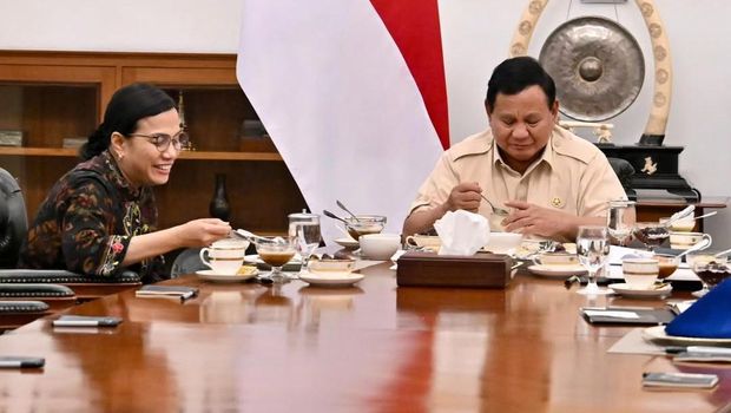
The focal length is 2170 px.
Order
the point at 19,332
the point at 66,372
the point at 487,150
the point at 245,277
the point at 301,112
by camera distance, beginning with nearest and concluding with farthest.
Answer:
the point at 66,372
the point at 19,332
the point at 245,277
the point at 487,150
the point at 301,112

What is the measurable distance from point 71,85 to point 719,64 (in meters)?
2.98

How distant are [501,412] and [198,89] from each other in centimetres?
777

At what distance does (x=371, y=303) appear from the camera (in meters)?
4.02

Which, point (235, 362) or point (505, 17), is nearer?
point (235, 362)

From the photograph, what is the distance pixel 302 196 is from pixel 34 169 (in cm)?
130

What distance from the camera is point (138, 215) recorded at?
5.88m

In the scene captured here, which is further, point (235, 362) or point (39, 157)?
point (39, 157)

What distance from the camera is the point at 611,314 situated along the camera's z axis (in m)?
3.68

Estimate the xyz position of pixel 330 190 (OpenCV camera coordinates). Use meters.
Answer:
(-0.15, -0.07, 9.40)

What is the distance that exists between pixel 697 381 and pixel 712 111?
23.8 feet

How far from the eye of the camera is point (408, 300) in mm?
4164

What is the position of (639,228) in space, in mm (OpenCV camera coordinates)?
(677, 54, 5362)

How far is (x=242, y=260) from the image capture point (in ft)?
15.4

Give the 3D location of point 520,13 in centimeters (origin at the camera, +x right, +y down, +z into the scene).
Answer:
(71, -88, 991)

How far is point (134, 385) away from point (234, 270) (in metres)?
2.12

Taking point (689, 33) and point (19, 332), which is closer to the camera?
point (19, 332)

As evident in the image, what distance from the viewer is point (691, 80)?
31.8 ft

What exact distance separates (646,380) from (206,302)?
4.89 ft

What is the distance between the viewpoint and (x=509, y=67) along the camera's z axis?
684 centimetres

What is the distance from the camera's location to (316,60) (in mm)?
9384

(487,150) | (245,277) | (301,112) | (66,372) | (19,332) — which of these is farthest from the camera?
(301,112)

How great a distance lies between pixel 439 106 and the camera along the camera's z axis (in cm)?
950
